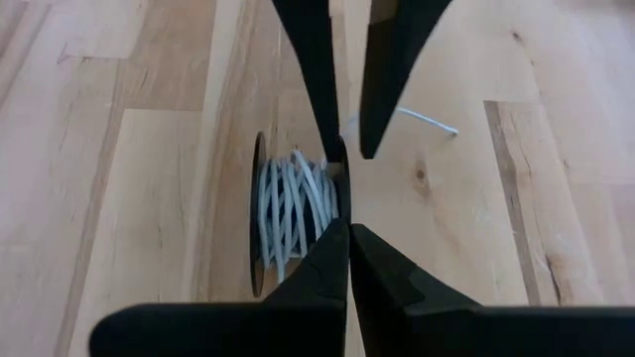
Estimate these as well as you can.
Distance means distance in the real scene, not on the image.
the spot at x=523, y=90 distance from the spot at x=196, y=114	21 cm
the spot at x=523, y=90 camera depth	22 cm
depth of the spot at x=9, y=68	18 cm
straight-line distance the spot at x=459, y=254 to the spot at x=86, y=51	25 cm
